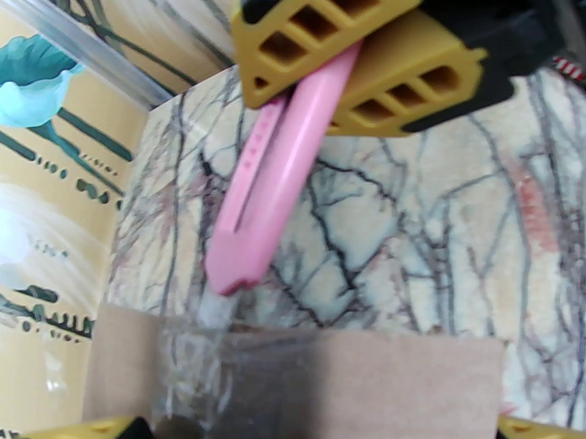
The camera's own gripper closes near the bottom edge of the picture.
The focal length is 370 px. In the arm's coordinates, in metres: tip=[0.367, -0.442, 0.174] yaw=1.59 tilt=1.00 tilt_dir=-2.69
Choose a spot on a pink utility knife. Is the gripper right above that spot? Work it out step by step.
Pink utility knife: pixel (263, 192)
Spot straight below the gripper: (291, 429)
Error right in the picture ~ 0.012 m, ignoring height (the point only appears left of the landing spot because of the viewpoint)
Error up in the picture ~ 0.054 m
Picture right, in the arm's axes = (cos(yaw), sin(yaw)) = (cos(1.59), sin(1.59)) = (-0.019, 1.000)
Picture up, in the arm's axes = (-sin(yaw), cos(yaw)) = (-1.000, -0.019)
Move = error right * picture right + error up * picture up = 0.012 * (-0.019, 1.000) + 0.054 * (-1.000, -0.019) = (-0.054, 0.011) m
Target = tip + move = (0.367, -0.442) + (-0.054, 0.011) = (0.313, -0.431) m
Distance to move = sqrt((-0.054)**2 + 0.011**2) = 0.055 m
Lined up (within 0.02 m)? 0.055 >= 0.02, so no
